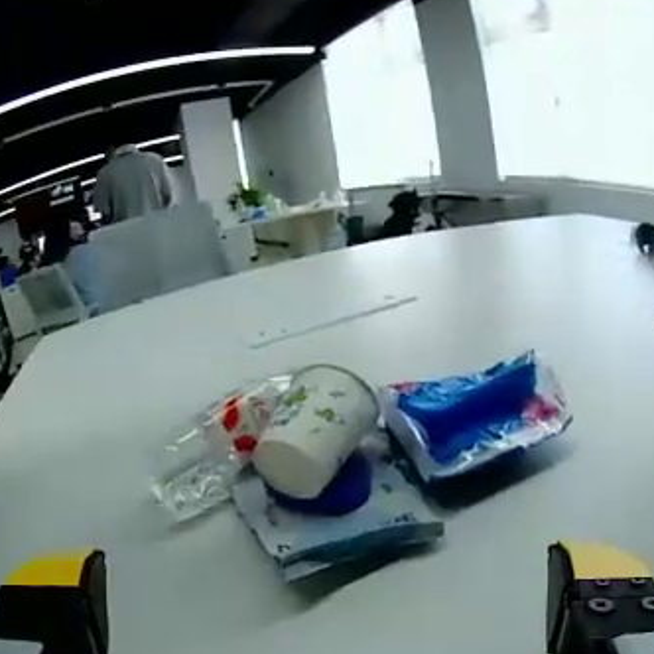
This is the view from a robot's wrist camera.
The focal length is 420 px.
If a person has spotted the blue plastic-wrapped pack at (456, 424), is looking leftward in the picture the right advice for finding the paper cup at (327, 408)?
=> Yes
Which half of the photo would you search to find the blue plastic-wrapped pack, left or right?
=> Right
